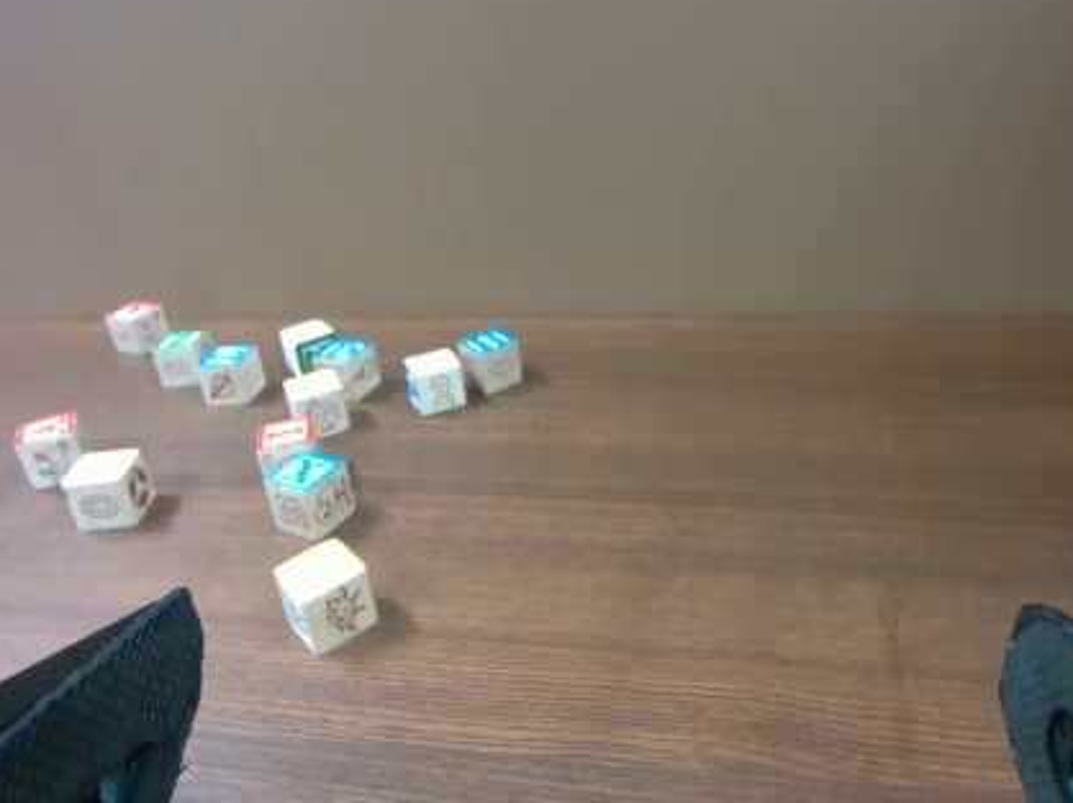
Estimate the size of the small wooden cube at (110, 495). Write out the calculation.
True size ≈ 4.3 cm
Edge pixels: (96, 451), (121, 527)
Size in pixels = √((121 − 96)² + (527 − 451)²) = 80 px
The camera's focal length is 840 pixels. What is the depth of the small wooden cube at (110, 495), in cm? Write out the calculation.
Depth = focal length × true size / size in pixels = 840 × 4.3 / 80 = 45.1 cm
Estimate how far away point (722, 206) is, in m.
0.606
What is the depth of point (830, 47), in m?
0.550
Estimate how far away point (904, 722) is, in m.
0.298
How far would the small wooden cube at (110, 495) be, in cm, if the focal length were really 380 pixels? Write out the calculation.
Depth = focal length × true size / size in pixels = 380 × 4.3 / 80 = 20.4 cm
